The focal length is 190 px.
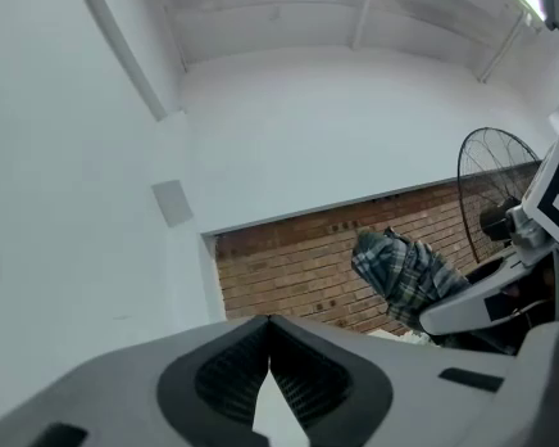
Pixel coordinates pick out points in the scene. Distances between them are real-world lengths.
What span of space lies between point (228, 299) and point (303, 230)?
1.934 ft

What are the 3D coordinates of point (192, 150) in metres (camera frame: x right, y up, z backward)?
(-0.543, 0.461, -1.109)

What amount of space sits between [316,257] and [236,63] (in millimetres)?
1782

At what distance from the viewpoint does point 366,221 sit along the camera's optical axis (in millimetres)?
1181

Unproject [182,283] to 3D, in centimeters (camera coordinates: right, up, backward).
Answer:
(-46.0, -28.8, -83.8)

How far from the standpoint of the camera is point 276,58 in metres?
1.462

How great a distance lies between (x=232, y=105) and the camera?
1.244 metres

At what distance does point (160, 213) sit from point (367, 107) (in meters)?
1.577

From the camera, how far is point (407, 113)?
129.7 cm

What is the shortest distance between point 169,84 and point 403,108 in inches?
70.90

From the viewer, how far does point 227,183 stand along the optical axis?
105.4 cm

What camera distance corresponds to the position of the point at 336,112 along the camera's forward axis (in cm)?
124.8

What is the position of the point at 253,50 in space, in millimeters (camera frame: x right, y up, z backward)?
(-232, 1681, -1495)

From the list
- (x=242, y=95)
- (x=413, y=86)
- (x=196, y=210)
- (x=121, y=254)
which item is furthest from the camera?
(x=413, y=86)

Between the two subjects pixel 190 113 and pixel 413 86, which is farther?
pixel 413 86

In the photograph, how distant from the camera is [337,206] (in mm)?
1091

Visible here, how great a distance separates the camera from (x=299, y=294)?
104.1 cm

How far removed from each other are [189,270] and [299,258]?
23.63 inches

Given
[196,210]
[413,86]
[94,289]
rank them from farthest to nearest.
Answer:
[413,86]
[196,210]
[94,289]

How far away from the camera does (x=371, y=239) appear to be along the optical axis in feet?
0.643

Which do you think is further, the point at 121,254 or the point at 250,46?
the point at 250,46

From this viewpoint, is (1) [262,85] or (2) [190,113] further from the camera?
(1) [262,85]

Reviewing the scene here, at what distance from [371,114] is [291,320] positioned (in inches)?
62.76
